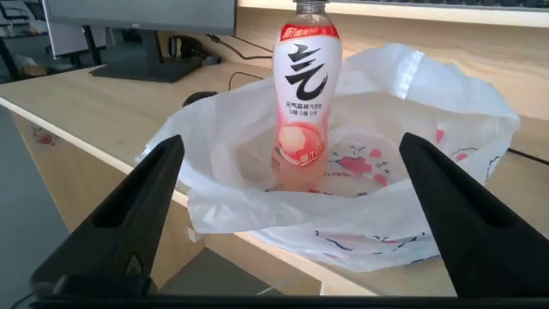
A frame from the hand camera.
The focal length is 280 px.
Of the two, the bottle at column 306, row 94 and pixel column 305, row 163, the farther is pixel column 305, row 163.
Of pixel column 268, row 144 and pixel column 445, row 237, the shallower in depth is pixel column 445, row 237.
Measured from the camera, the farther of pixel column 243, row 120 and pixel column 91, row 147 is pixel column 91, row 147.
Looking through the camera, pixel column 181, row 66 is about 71 centimetres away.
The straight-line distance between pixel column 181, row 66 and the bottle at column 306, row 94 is 56 centimetres.
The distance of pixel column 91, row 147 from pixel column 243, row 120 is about 25 centimetres.
